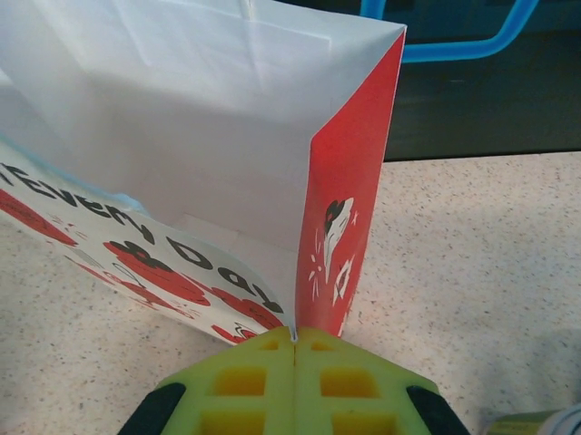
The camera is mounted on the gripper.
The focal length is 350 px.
Input: Depth of the bag seen at (x=209, y=155) from the viewer?
a) 40 centimeters
b) 11 centimeters
c) 17 centimeters
d) 26 centimeters
Output: d
Input: Is the spot at pixel (x=476, y=53) further away from the camera than the spot at pixel (x=298, y=358)?
a) Yes
b) No
Output: a
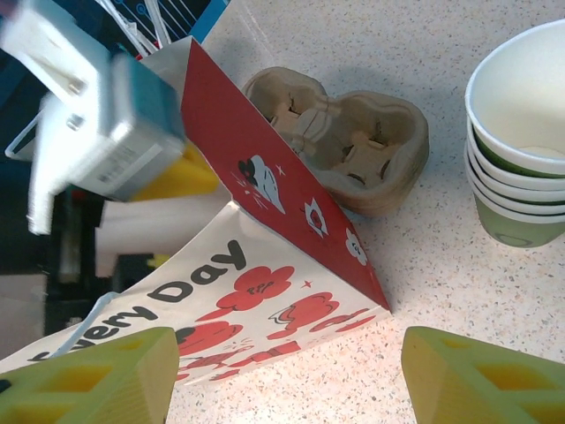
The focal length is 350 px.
Input: Depth of the bag seen at (x=265, y=292) from the viewer?
a) 18 centimeters
b) 9 centimeters
Output: a
Input: Is the spot at pixel (x=222, y=230) further away from the camera than the cardboard cup carrier seen at (x=344, y=141)?
a) Yes
b) No
Output: b
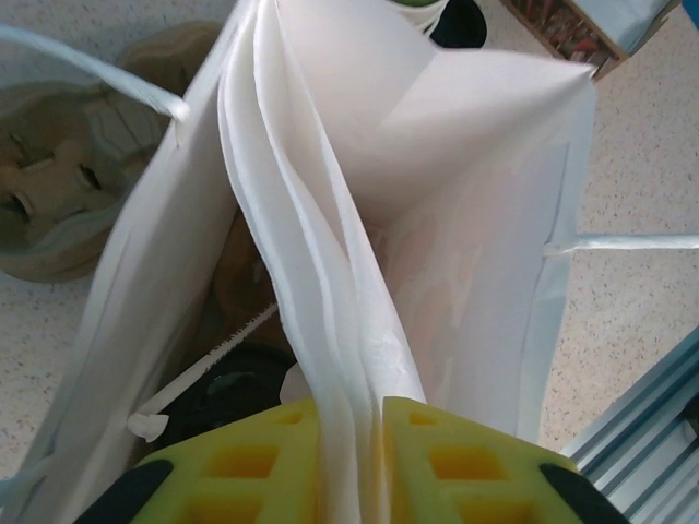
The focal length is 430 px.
Input: Depth of the takeout coffee seen at (x=232, y=391) from the viewer?
a) 6 centimeters
b) 41 centimeters
c) 11 centimeters
d) 22 centimeters
Output: d
Input: Is the spot at pixel (x=584, y=20) further away from the camera than the spot at pixel (x=167, y=104)?
a) No
b) Yes
Output: b
